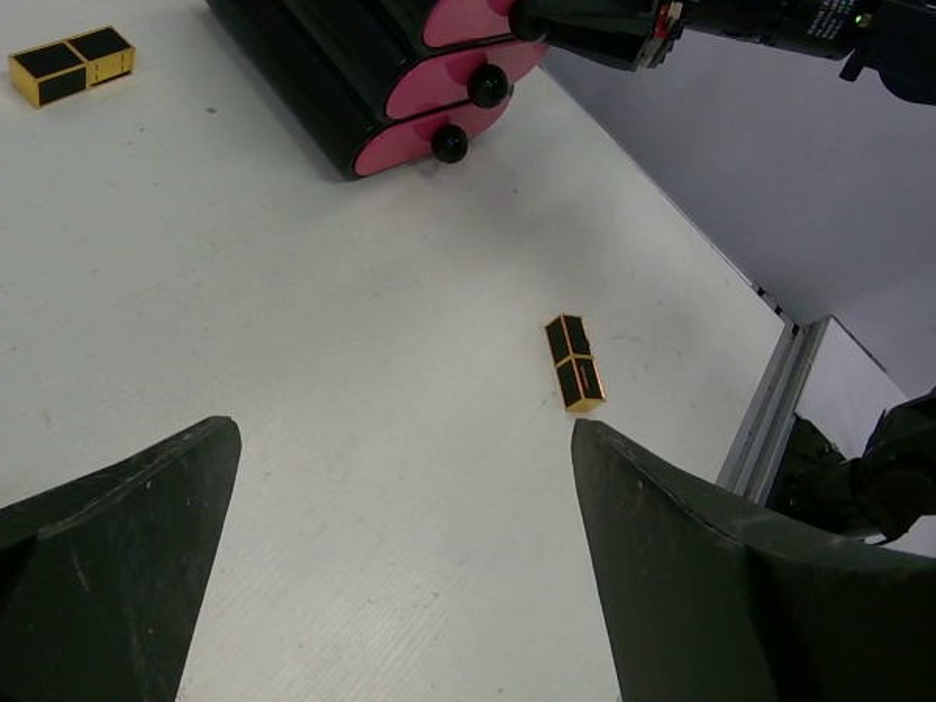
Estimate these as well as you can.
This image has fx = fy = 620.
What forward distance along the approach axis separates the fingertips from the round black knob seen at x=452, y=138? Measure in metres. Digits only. 0.364
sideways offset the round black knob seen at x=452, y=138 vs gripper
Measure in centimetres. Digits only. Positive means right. 2.5
